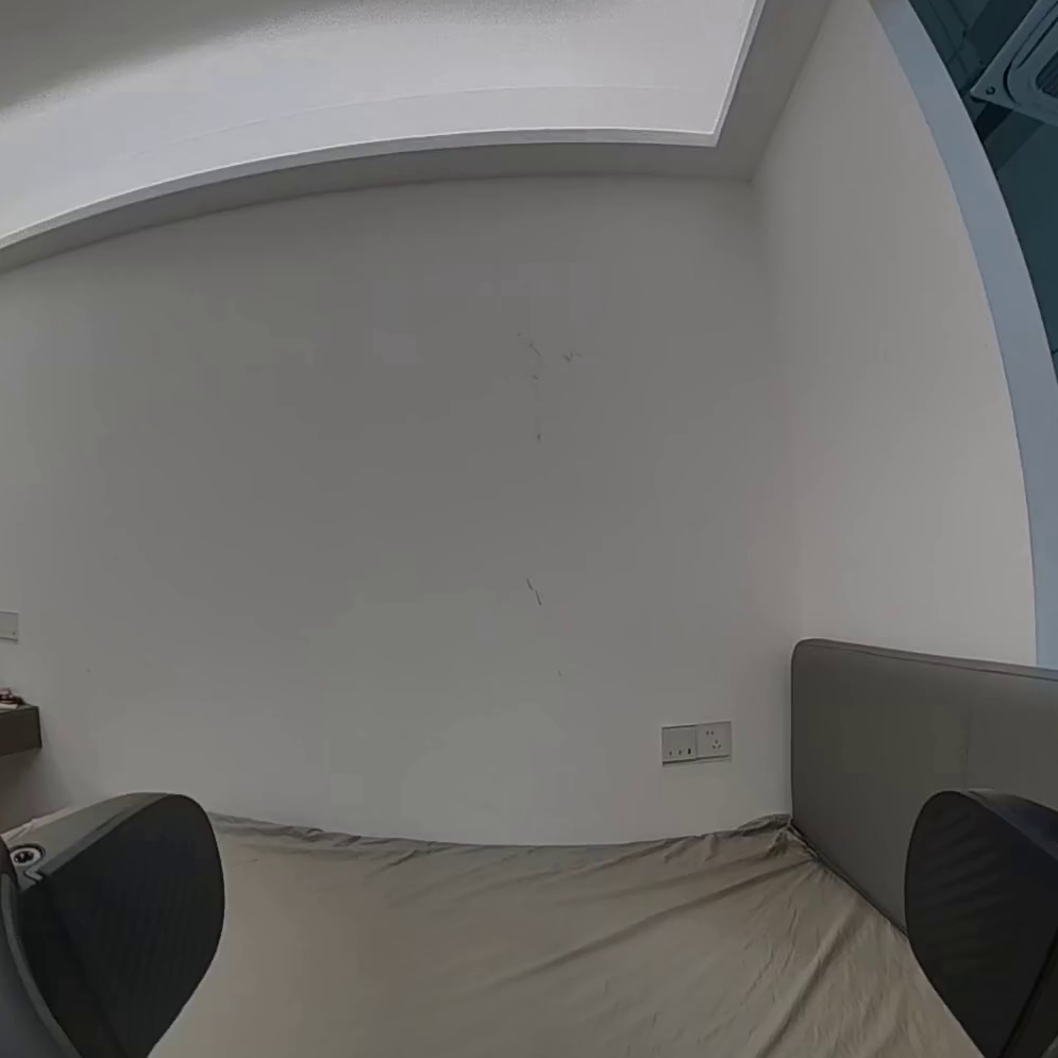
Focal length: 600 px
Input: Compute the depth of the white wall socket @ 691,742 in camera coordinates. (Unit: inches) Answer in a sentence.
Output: In this image, the depth of the white wall socket @ 691,742 is roughly 55.5 inches.
